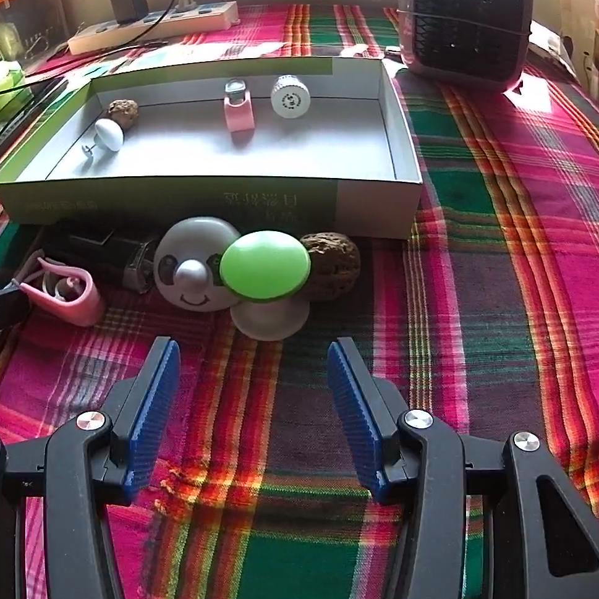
Query: How much jaw opening does the green-topped knob require, in m?
Result: 0.033 m
Query: Which one is more in the foreground, the pink clip near (65, 292) or the green-topped knob?
Result: the green-topped knob
Query: What's the length of the vector from the pink clip near (65, 292) to the plaid cloth near (549, 298), in m?
Result: 0.235 m
Query: Depth to the plaid cloth, please. Give it in m.
Result: 0.141 m
